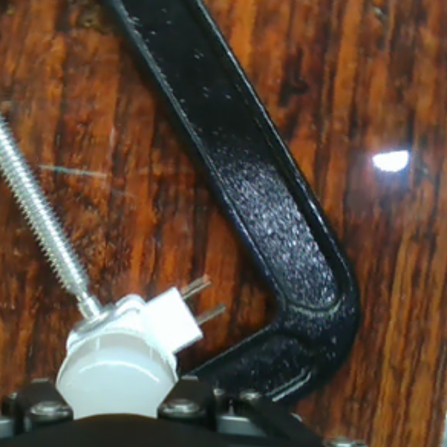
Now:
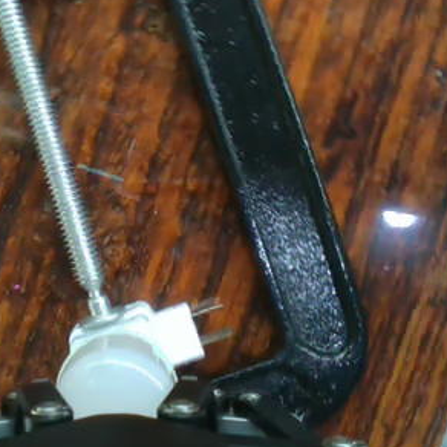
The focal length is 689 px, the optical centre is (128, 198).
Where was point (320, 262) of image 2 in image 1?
[297, 221]
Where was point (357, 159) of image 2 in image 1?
[314, 112]
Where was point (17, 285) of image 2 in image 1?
[6, 303]
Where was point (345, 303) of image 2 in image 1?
[329, 256]
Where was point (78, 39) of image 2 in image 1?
[17, 48]
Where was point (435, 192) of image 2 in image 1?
[397, 128]
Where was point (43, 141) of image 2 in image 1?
[2, 156]
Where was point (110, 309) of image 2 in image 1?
[101, 309]
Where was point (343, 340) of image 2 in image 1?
[335, 293]
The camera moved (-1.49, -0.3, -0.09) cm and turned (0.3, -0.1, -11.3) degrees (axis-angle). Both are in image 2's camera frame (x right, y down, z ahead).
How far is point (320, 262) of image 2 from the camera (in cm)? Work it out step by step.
Same point in image 1: (297, 221)
Lens distortion: small
Without the rotation = (297, 221) rotated by (-0.3, 0.1, 11.3) degrees = (290, 257)
Disparity in x = 290 - 320 = -30 px
Pixels from centre = 290 - 128 = 162 px
Depth = (focal length * move right - pixels from centre * move ahead) / disparity = (689 * (-1.49) - 162 * (-0.09)) / (-30) = (-1026.61 - (-14.58)) / (-30) = -1012.03 / (-30) = 33.7 cm
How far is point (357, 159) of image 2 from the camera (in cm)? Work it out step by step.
Same point in image 1: (314, 112)
Lens distortion: small
Without the rotation = (314, 112) rotated by (-0.3, 0.1, 11.3) degrees = (328, 154)
Disparity in x = 328 - 357 = -29 px
Pixels from centre = 328 - 128 = 200 px
Depth = (focal length * move right - pixels from centre * move ahead) / disparity = (689 * (-1.49) - 200 * (-0.09)) / (-29) = (-1026.61 - (-18)) / (-29) = -1008.61 / (-29) = 34.8 cm
